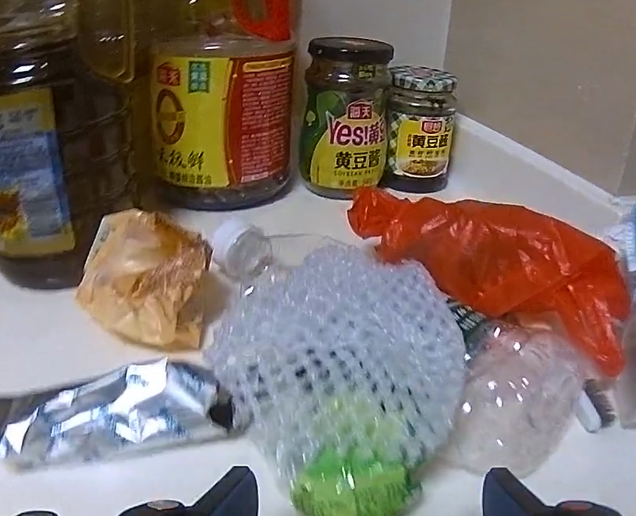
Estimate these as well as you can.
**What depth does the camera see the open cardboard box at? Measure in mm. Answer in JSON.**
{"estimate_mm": null}

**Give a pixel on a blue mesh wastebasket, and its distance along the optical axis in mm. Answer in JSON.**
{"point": null, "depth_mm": null}

